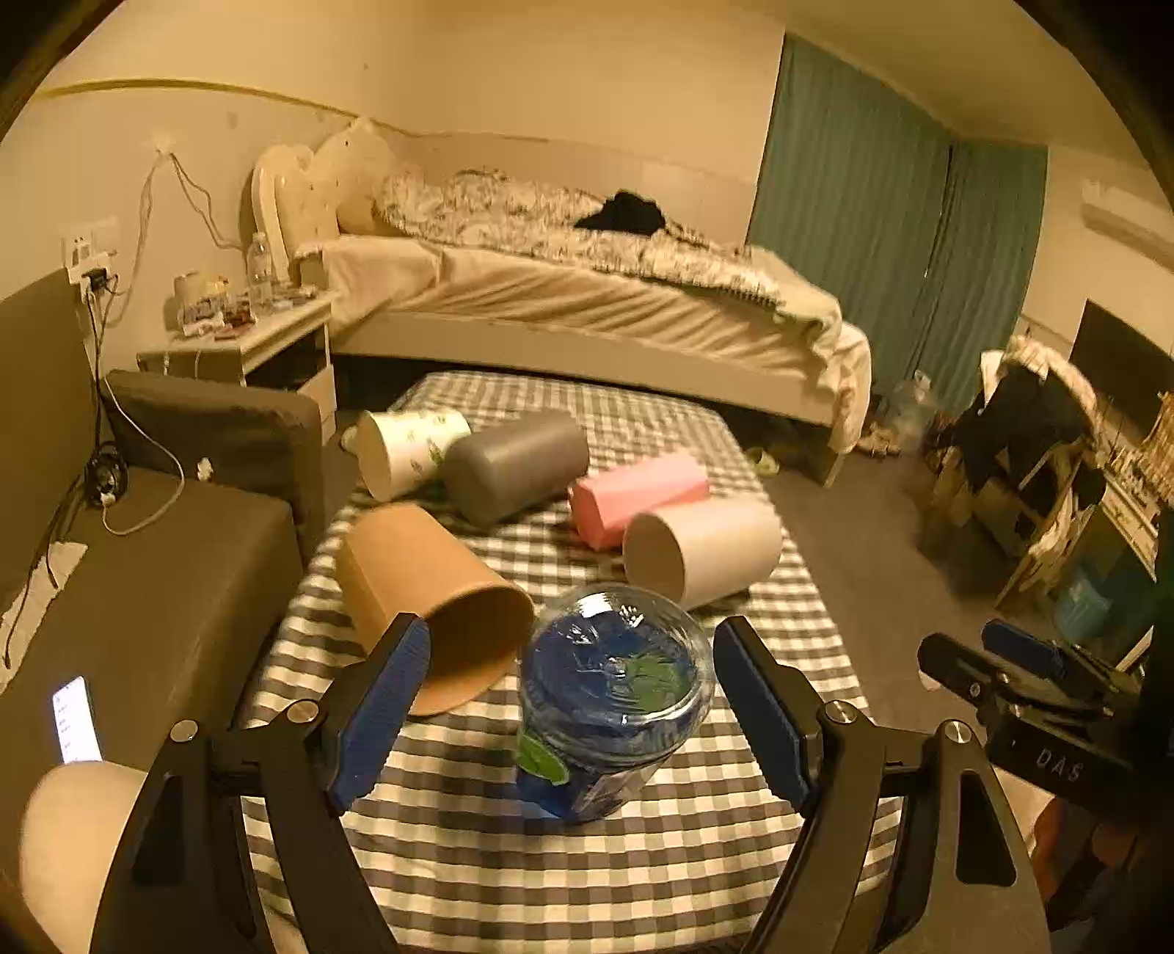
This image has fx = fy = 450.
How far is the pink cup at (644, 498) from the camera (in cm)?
34.0
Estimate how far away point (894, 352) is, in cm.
262.6
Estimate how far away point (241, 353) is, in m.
0.699
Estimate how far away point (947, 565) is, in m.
1.268
